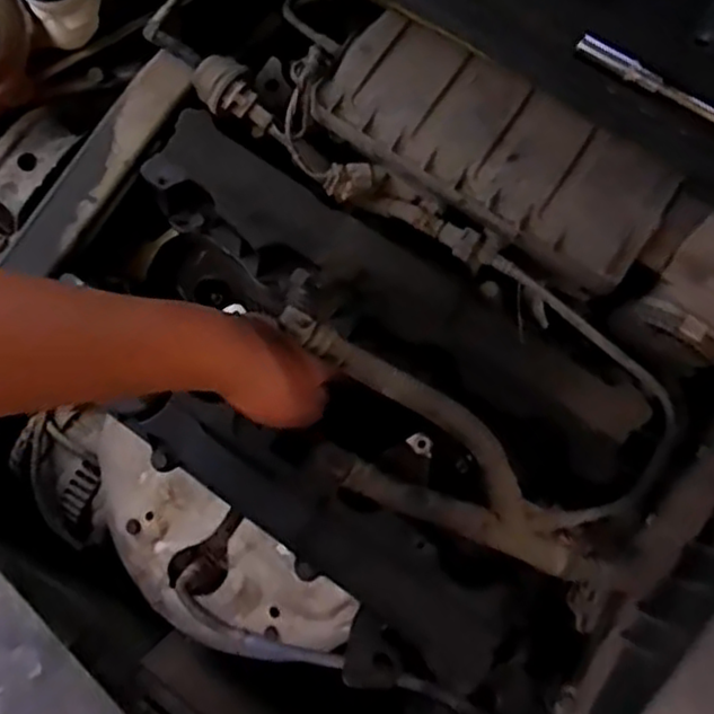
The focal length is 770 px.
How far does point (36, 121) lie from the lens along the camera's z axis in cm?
64.6

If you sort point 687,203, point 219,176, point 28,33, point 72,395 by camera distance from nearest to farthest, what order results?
point 72,395 < point 687,203 < point 219,176 < point 28,33

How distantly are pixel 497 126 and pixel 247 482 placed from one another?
291 millimetres

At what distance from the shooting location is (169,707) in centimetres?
62.8

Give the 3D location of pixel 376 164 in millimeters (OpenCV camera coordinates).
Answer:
(13, -135, 519)

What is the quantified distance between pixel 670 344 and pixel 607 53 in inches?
7.93

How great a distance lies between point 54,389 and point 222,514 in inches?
10.81

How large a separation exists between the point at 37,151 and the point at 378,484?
1.409ft

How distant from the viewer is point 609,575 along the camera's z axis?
486 mm

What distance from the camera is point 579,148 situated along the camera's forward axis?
1.645 feet

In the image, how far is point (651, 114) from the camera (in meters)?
0.414

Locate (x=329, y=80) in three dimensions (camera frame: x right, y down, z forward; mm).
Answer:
(-19, -196, 522)

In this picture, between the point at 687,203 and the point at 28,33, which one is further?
the point at 28,33

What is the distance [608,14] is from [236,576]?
495mm

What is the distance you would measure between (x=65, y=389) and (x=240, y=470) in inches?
6.31

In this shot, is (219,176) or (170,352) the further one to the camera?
(219,176)

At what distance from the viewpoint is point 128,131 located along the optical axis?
0.538m

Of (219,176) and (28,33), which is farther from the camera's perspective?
(28,33)

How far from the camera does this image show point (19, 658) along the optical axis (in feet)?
1.626

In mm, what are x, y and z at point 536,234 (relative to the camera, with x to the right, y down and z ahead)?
(116, -81, 495)

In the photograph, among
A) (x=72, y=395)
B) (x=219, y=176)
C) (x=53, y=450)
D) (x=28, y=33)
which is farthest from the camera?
(x=53, y=450)

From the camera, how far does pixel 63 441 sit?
0.734 meters

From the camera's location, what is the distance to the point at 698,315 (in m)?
0.487
